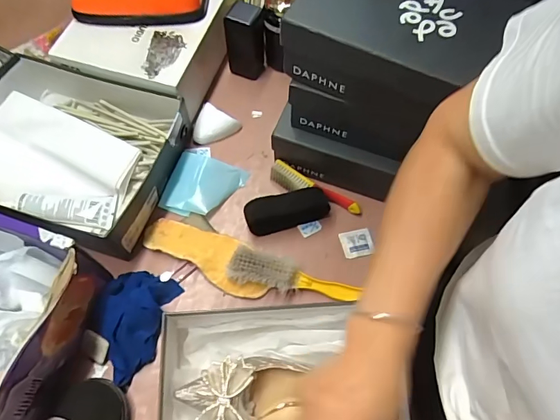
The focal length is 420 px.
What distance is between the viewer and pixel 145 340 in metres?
0.57

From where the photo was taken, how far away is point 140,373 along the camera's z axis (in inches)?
22.54

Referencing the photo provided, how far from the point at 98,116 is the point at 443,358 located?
649 mm

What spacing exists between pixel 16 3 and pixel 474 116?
976mm

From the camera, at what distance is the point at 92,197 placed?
2.152 ft

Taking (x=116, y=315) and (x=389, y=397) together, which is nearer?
(x=389, y=397)

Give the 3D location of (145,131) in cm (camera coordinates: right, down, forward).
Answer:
(-22.3, -13.1, 69.6)

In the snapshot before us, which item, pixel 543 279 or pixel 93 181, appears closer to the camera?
pixel 543 279

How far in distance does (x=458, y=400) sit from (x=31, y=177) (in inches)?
25.82

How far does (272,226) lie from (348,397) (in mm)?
366

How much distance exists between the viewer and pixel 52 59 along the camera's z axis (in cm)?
67.4

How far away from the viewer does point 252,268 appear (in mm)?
600

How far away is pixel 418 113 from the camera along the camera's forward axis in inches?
19.46

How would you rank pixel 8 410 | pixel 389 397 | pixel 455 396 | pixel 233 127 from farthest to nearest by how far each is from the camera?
1. pixel 233 127
2. pixel 8 410
3. pixel 455 396
4. pixel 389 397

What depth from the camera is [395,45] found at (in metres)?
0.45

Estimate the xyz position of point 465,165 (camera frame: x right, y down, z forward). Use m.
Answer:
(0.155, -0.037, 0.346)

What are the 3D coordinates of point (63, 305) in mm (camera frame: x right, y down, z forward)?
(-261, 116, 506)

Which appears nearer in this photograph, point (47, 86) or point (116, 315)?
point (116, 315)

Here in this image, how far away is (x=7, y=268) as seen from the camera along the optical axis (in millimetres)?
531

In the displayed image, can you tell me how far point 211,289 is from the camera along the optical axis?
625 mm

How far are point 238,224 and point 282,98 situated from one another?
250 mm

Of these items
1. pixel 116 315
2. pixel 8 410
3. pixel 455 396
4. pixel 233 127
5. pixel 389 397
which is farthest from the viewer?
pixel 233 127

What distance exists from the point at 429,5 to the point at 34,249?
56.5 cm
